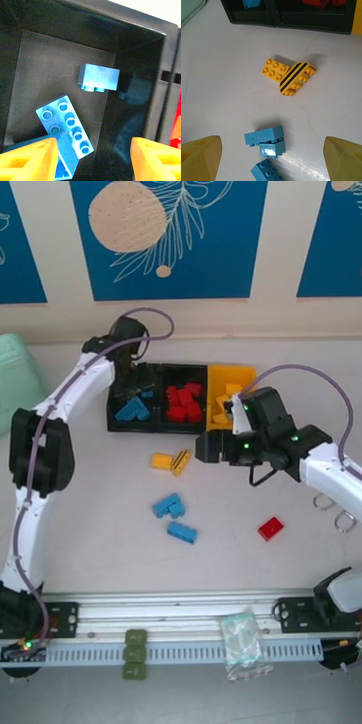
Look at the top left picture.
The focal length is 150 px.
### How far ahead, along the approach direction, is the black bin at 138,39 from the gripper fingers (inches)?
2.0 in

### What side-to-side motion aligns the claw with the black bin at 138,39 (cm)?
right: 3.4 cm

